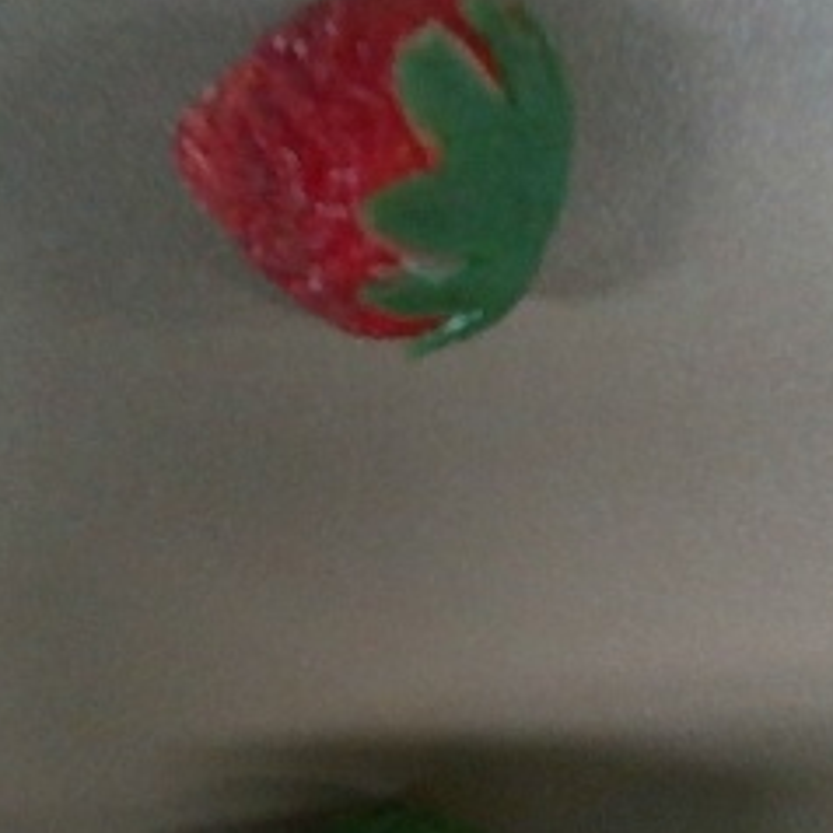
the strawberry at <386, 141>_width: 3.2 cm
depth reading for the strawberry at <386, 141>: 11.1 cm
